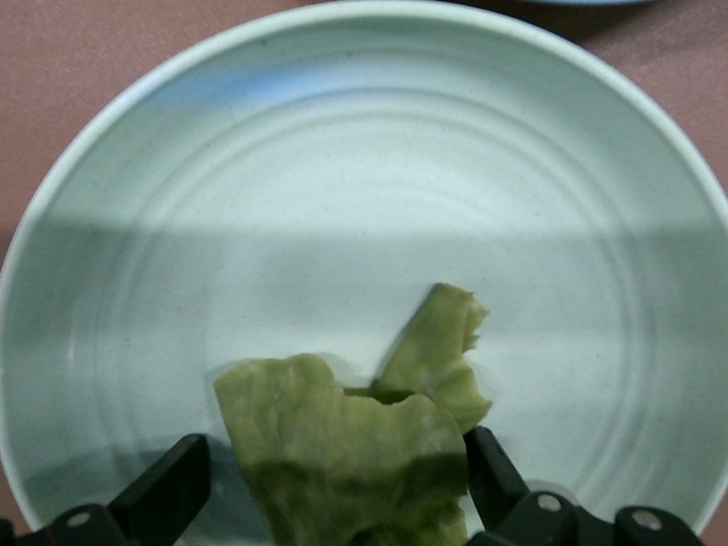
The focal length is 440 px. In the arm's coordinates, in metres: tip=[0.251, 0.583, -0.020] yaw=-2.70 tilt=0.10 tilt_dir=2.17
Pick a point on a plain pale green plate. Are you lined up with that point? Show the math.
Plain pale green plate: at (334, 158)
Where the gripper would land: (337, 434)
Error right in the picture ~ 0.003 m
Error up in the picture ~ 0.099 m
Picture right, in the arm's axes = (cos(yaw), sin(yaw)) = (cos(-2.70), sin(-2.70)) = (-0.904, -0.427)
Picture up, in the arm's axes = (-sin(yaw), cos(yaw)) = (0.427, -0.904)
Move = error right * picture right + error up * picture up = 0.003 * (-0.904, -0.427) + 0.099 * (0.427, -0.904) = (0.040, -0.091) m
New position = tip + move = (0.251, 0.583) + (0.040, -0.091) = (0.291, 0.492) m
Distance to move = sqrt(0.040**2 + (-0.091)**2) = 0.099 m
Lined up (within 0.02 m)? 0.099 >= 0.02, so no
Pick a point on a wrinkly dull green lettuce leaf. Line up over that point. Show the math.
Wrinkly dull green lettuce leaf: at (337, 465)
Where the gripper would land: (337, 434)
Error right in the picture ~ 0.002 m
Error up in the picture ~ 0.017 m, after correcting for the viewing angle (in raw pixels, the point is below the landing spot)
Picture right, in the arm's axes = (cos(yaw), sin(yaw)) = (cos(-2.70), sin(-2.70)) = (-0.904, -0.427)
Picture up, in the arm's axes = (-sin(yaw), cos(yaw)) = (0.427, -0.904)
Move = error right * picture right + error up * picture up = 0.002 * (-0.904, -0.427) + 0.017 * (0.427, -0.904) = (0.005, -0.016) m
New position = tip + move = (0.251, 0.583) + (0.005, -0.016) = (0.256, 0.567) m
Distance to move = sqrt(0.005**2 + (-0.016)**2) = 0.017 m
Lined up to begin with (within 0.02 m)? 0.017 < 0.02, so yes
